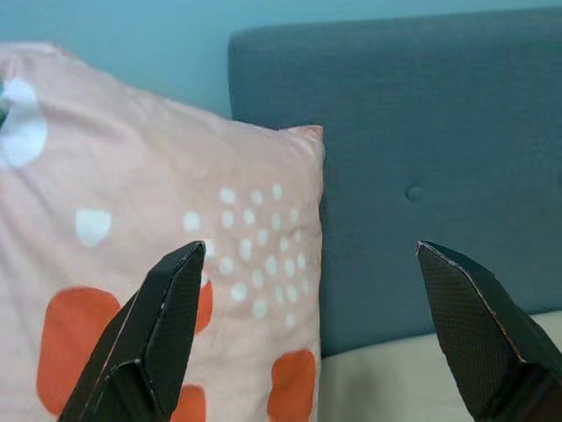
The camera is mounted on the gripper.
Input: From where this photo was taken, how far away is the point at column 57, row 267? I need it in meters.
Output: 0.251 meters
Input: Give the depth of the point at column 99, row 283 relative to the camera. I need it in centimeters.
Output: 26.0 centimeters
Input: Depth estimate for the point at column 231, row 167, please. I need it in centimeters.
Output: 33.2 centimeters
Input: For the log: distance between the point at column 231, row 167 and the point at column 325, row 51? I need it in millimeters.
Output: 203 millimeters
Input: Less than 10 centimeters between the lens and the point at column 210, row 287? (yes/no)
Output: no
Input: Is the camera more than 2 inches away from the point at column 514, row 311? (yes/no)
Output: yes
